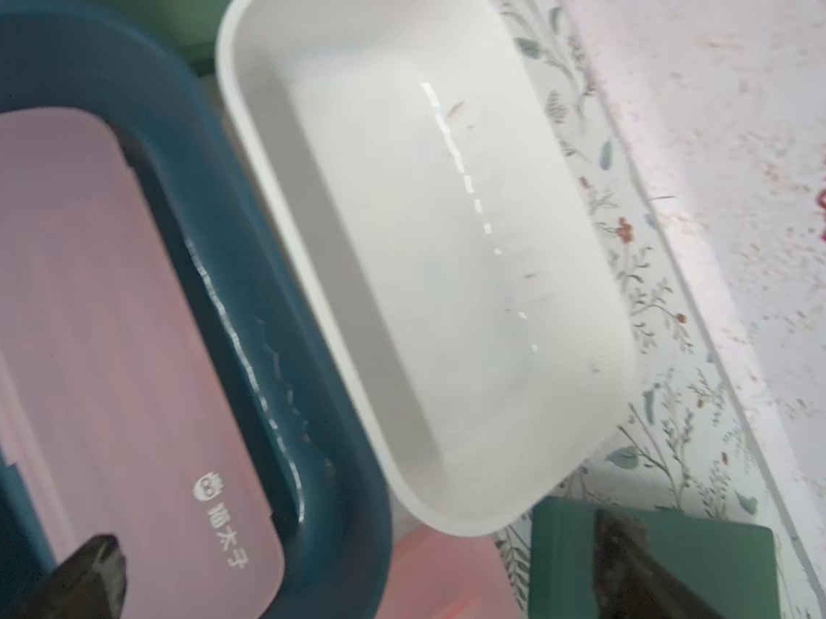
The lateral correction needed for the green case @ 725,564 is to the right.
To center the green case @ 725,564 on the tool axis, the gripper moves 0.238 m to the right and 0.207 m down.
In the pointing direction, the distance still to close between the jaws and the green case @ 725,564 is 0.150 m.
